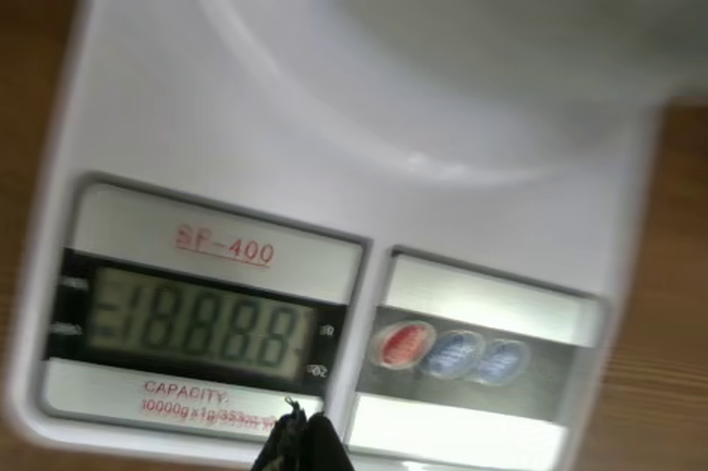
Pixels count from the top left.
Operator: Should a planner that only sees the right half of the picture be able to grasp the display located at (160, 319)?
Robot: No
Operator: Which half of the photo could be discarded by mistake without losing the display, left or right?
Robot: Right
